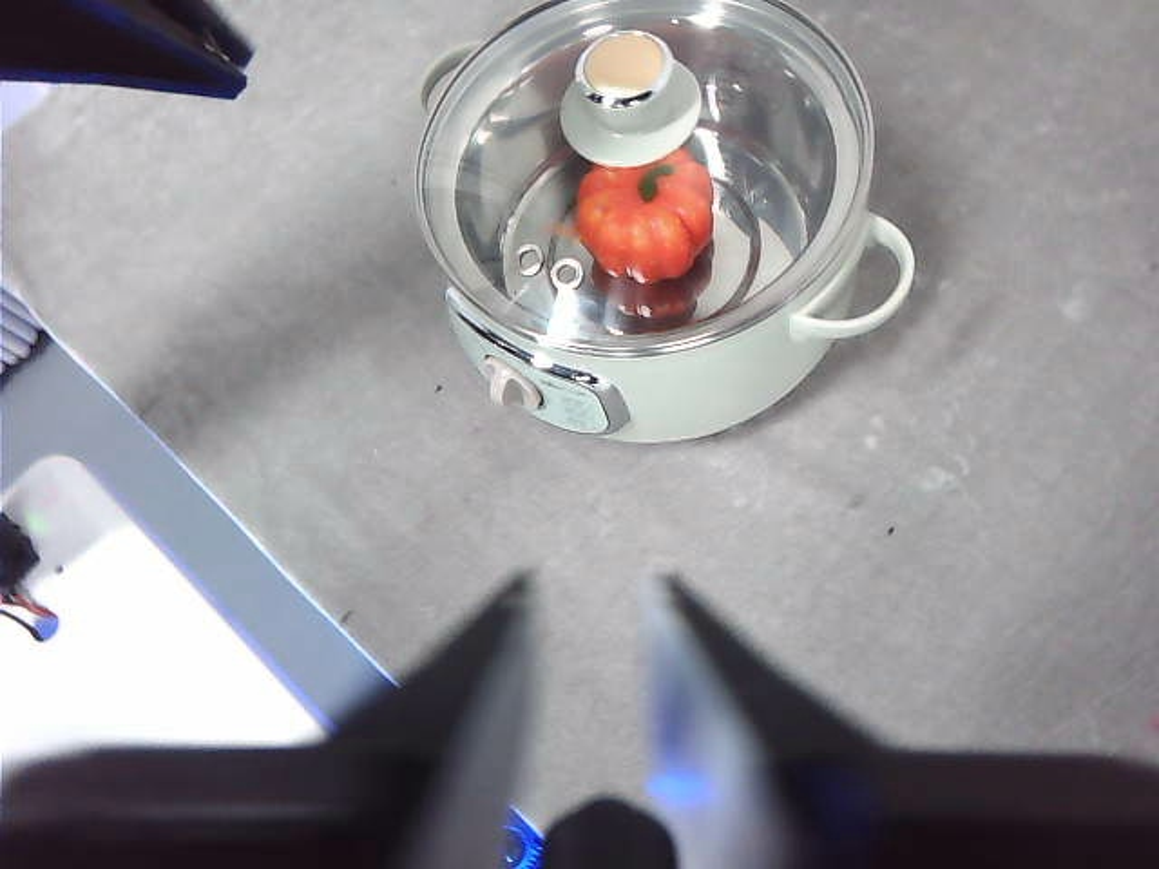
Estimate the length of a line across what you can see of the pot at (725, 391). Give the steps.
Real size ≈ 22.5 cm
Opposite edges: (444, 272), (873, 146)
Size in pixels = √((873 − 444)² + (272 − 146)²) = 447 px
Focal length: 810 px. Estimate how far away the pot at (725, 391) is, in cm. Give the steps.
Depth = focal length × real size ÷ size in pixels = 810 × 22.5 ÷ 447 = 40.8 cm
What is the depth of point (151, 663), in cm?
50.0
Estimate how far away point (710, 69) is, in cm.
47.4
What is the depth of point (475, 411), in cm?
54.3
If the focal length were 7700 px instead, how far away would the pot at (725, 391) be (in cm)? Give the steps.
Depth = focal length × real size ÷ size in pixels = 7700 × 22.5 ÷ 447 = 387.6 cm
